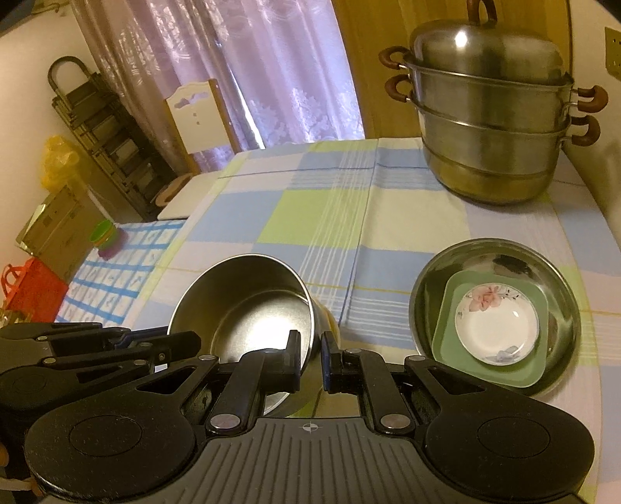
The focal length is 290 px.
I need to know: is the green square plate @ (x=505, y=372) nearer the camera than pixel (x=410, y=285) is? Return JSON.

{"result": true}

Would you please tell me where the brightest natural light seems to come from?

The curtained window at the back

Please compute the straight-line distance between the blue-grid cloth @ (x=117, y=271) and the floral saucer @ (x=497, y=330). In centimetres, please. Return JSON.

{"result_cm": 134.0}

Need to know if the floral saucer @ (x=497, y=330) is further from the camera than the blue-grid cloth @ (x=117, y=271). Return JSON.

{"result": false}

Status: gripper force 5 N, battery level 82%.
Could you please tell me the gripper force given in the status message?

5 N

depth from camera for pixel (x=321, y=291)
In centimetres, please. Return JSON.

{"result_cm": 39.5}

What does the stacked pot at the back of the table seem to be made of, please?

The pot seems to be made of shiny metal with brown handles.

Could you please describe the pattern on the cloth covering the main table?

It has a checked pattern of large pastel blocks in blue, green and white with thin lines.

